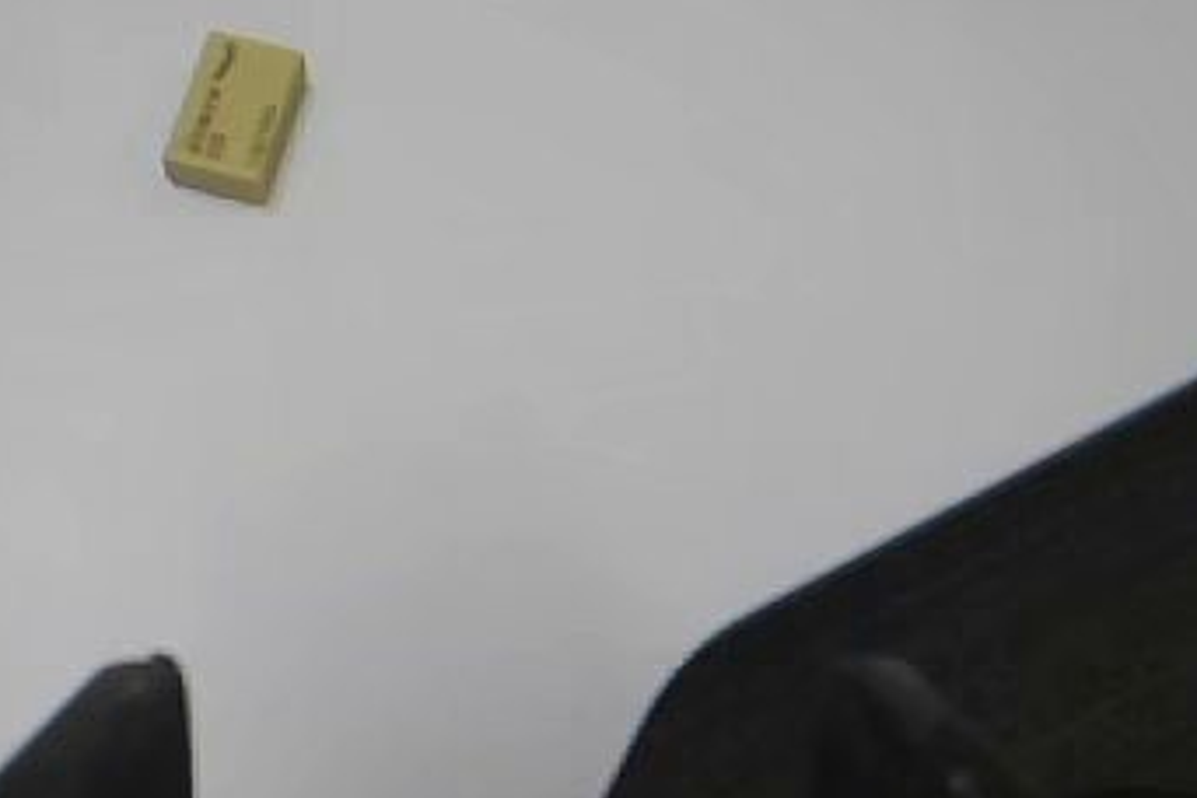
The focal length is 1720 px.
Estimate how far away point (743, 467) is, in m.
0.34
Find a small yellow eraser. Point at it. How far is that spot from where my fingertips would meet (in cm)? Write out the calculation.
Where the fingertips would meet: at (490, 772), depth ≈ 12.0 cm
Small yellow eraser: at (243, 103), depth ≈ 35.3 cm
Forward = object depth - fingertip depth = 35.3 - 12.0 = 23.3 cm
Right of the fingertips ≈ -4.6 cm
Down from the fingertips ≈ -7.6 cm
Total distance = √(forward² + right² + down²) = √(23.3² + (-4.6)² + (-7.6)²) = 24.9 cm
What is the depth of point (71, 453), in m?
0.33
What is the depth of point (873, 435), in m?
0.34
